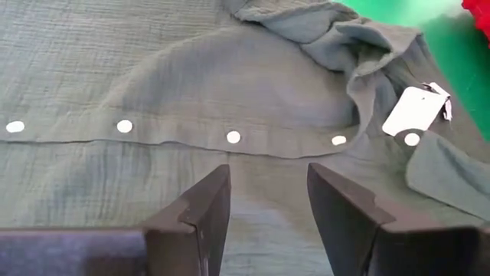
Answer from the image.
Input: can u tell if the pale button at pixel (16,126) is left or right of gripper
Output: left
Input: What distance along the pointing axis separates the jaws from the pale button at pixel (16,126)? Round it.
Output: 12 cm
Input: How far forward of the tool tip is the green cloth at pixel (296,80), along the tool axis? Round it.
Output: 16 cm
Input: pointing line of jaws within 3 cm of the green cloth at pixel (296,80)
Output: no
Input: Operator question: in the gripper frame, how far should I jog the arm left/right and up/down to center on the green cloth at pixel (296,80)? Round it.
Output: 4 cm right; 2 cm up
